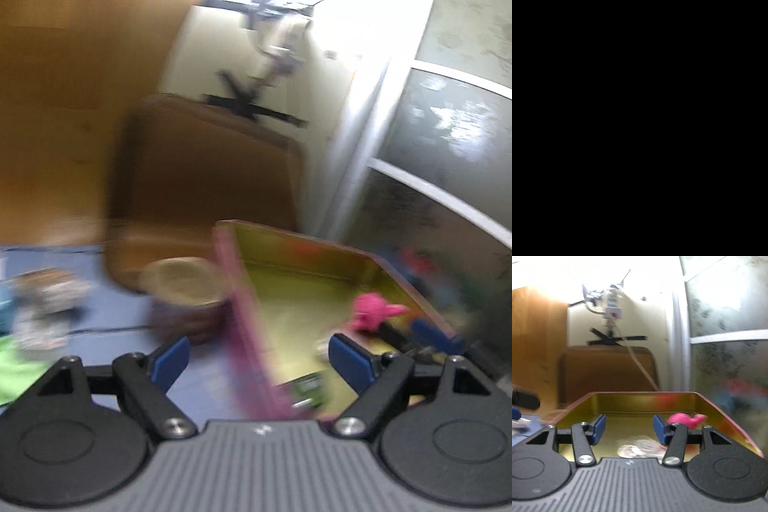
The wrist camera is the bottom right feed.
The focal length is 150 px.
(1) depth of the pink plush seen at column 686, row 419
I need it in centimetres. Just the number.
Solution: 27
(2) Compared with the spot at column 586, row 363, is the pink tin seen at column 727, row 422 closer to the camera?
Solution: yes
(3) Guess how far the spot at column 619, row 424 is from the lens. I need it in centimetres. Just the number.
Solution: 36
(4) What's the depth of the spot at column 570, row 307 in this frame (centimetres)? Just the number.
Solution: 47
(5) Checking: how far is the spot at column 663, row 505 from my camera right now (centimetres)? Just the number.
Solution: 3
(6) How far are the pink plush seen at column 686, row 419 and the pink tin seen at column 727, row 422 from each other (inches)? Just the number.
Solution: 3
